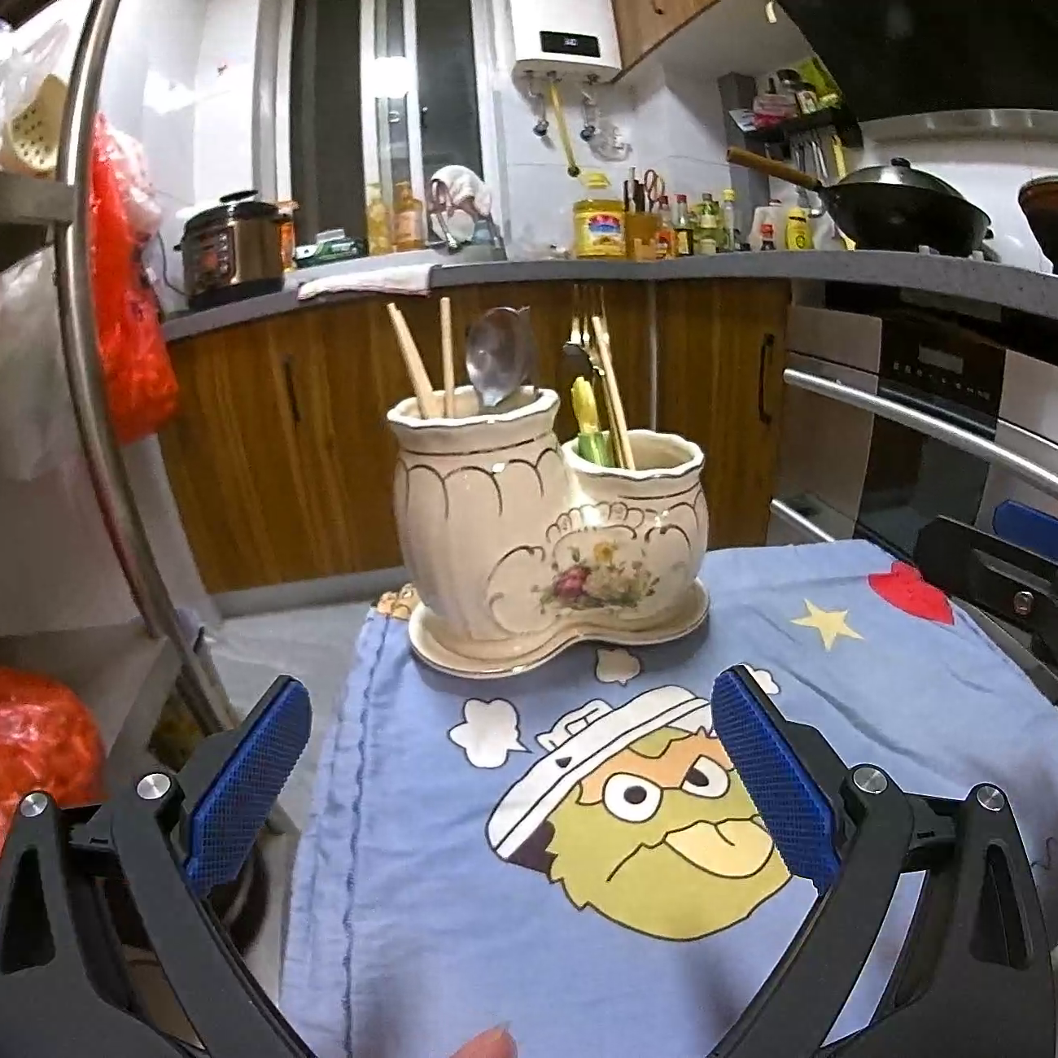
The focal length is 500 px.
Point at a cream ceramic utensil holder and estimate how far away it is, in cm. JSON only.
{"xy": [523, 541], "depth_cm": 23.0}
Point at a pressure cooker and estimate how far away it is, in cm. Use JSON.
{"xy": [229, 244], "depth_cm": 87.0}
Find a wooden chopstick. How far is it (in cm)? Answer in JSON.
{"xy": [420, 380], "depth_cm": 25.9}
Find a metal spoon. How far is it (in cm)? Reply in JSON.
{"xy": [501, 347], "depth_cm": 25.4}
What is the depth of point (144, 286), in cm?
66.7
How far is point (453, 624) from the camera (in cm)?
25.8
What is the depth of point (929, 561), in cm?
9.9
